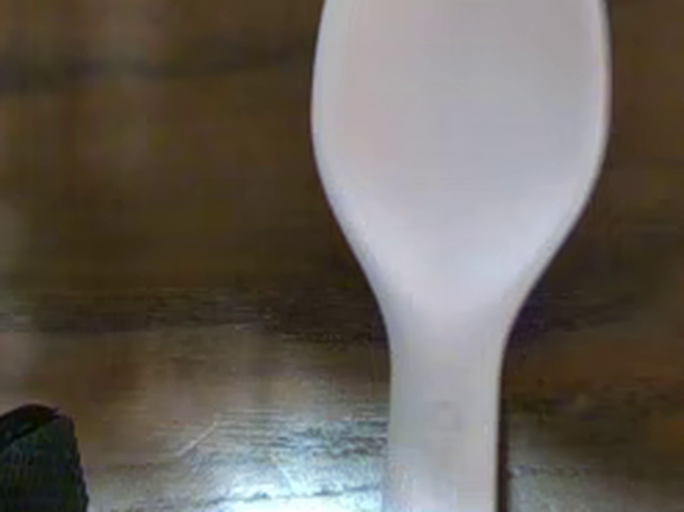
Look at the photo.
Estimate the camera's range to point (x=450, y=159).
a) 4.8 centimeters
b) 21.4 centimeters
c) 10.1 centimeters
c)
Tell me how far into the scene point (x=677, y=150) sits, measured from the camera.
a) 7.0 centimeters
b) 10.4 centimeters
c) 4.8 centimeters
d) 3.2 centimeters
b)
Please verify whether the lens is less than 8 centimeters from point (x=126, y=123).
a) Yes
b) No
b)
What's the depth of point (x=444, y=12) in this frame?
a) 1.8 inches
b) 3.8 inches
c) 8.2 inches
b)
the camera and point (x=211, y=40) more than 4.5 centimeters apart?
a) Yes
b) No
a)
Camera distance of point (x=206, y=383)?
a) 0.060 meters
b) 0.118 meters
b)
